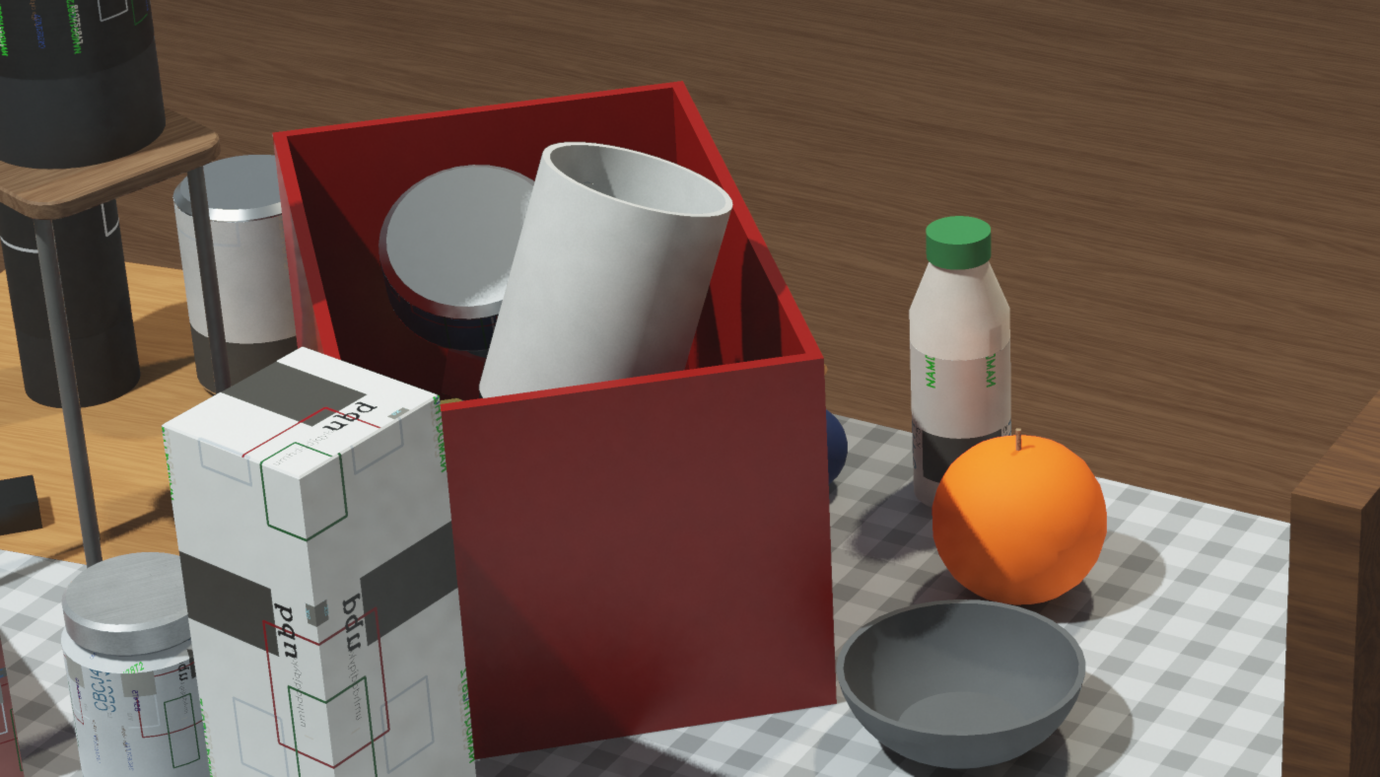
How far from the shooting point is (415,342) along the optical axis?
172.9 centimetres

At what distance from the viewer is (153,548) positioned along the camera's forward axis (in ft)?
5.468

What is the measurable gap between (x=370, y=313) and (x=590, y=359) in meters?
0.279

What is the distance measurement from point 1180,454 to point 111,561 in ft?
5.543

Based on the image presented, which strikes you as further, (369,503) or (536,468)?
(536,468)

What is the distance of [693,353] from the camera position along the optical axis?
1.745 m

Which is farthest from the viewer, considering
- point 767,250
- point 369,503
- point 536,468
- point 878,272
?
point 878,272

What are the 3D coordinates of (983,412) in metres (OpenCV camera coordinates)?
(0.137, 0.011, 1.634)

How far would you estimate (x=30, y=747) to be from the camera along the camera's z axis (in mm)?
1522

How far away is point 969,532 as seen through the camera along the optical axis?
1549 mm

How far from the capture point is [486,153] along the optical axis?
5.545ft

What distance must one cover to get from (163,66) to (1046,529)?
2.480 metres

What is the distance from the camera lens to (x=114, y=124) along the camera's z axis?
1438mm

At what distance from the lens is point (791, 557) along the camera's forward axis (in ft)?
4.858

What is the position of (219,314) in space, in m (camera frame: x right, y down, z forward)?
(-0.202, -0.032, 1.502)

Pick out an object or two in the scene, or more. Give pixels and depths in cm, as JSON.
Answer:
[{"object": "mug", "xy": [605, 270], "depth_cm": 145.1}, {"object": "jar", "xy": [133, 670], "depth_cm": 140.3}]

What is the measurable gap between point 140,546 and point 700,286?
35.0 centimetres

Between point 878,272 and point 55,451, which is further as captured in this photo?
point 878,272
